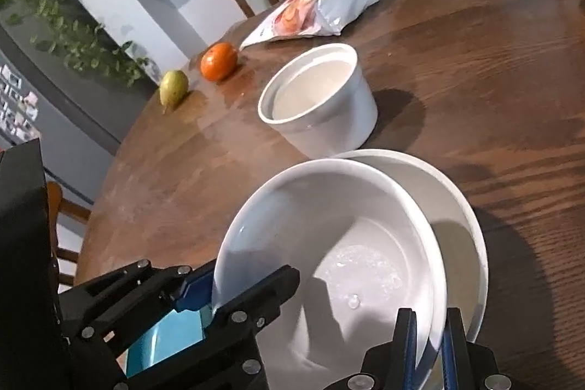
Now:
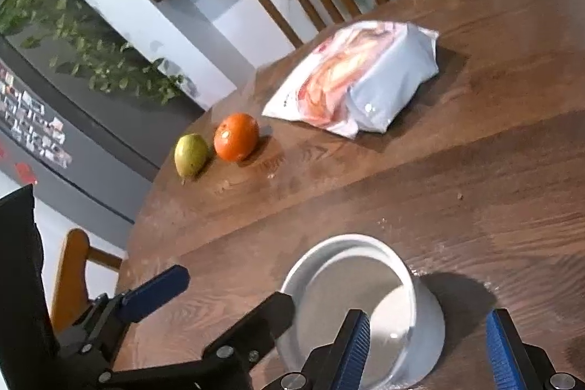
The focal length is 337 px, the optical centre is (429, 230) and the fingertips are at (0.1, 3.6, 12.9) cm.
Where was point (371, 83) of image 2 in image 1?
out of view
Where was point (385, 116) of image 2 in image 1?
[340, 23]
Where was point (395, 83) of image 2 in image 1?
[348, 0]
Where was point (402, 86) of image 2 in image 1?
[353, 4]
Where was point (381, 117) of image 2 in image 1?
[337, 23]
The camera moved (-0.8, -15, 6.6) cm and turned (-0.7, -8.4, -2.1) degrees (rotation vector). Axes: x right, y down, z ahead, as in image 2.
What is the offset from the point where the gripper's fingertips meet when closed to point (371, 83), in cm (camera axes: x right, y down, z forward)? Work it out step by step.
Match in image 1: out of view, so can't triangulate
Depth by eye ≈ 24.3 cm
Right of the camera ≈ -4.5 cm
Down from the camera ≈ -11.4 cm
Offset = (right, down, depth) - fingertips = (-4.5, -11.4, 24.3) - (0.1, 3.6, 12.9) = (-4.6, -15.0, 11.4) cm
Is that point where the fingertips would close? no
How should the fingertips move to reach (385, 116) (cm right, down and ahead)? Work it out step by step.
Match in image 1: (340, 23)
Lens distortion: too large to triangulate
Depth by eye ≈ 26.7 cm
Right of the camera ≈ -3.6 cm
Down from the camera ≈ -9.4 cm
Offset = (right, down, depth) - fingertips = (-3.6, -9.4, 26.7) - (0.1, 3.6, 12.9) = (-3.7, -13.0, 13.8) cm
Is that point where the fingertips would close? no
